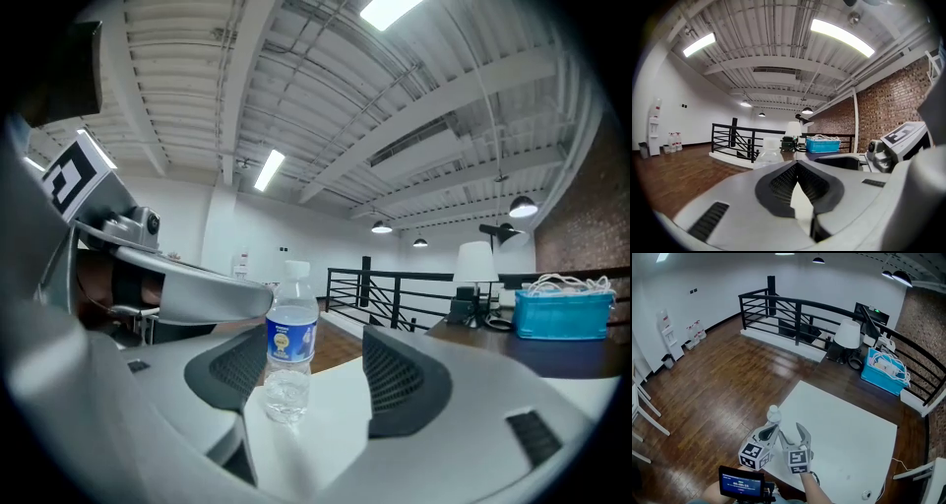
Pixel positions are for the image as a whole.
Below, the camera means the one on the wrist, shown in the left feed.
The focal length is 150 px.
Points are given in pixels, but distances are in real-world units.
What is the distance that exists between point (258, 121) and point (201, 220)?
2242 mm

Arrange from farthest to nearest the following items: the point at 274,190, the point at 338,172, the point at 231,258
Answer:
the point at 274,190 > the point at 231,258 > the point at 338,172

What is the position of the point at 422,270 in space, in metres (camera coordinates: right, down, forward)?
(3.737, 0.677, 4.441)

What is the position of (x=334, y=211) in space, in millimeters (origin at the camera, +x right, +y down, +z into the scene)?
(594, -1134, 4154)

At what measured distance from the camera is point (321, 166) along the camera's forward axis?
262.1cm

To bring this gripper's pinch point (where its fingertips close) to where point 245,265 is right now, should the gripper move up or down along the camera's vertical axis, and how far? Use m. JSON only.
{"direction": "down", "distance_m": 0.257}

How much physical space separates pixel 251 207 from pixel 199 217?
3.826 feet

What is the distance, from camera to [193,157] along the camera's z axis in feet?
7.047

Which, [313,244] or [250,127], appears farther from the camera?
[313,244]

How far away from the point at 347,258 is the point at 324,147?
3009 millimetres

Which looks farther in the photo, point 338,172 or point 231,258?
point 231,258

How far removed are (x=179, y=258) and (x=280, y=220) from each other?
2.384 meters

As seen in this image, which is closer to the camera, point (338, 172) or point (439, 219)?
point (338, 172)

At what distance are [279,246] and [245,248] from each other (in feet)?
2.519

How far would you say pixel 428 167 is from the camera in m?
1.863

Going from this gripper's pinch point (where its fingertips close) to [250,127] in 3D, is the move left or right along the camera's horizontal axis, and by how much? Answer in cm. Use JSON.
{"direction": "left", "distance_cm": 92.6}

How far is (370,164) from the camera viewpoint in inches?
93.47

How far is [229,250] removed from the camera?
2.830 metres

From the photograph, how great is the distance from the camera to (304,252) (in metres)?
3.695

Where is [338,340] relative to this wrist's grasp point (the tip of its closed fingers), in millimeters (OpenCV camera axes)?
(352, 1268, 1850)

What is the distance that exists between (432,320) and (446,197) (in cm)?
339.8

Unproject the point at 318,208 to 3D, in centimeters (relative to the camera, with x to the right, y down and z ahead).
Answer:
(13.5, -112.5, 393.4)

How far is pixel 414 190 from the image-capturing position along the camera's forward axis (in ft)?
8.890

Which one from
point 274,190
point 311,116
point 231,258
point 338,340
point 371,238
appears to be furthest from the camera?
point 371,238

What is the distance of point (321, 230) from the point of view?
155.27 inches

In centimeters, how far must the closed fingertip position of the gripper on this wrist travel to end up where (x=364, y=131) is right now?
246.8

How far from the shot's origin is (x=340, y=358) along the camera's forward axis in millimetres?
1513
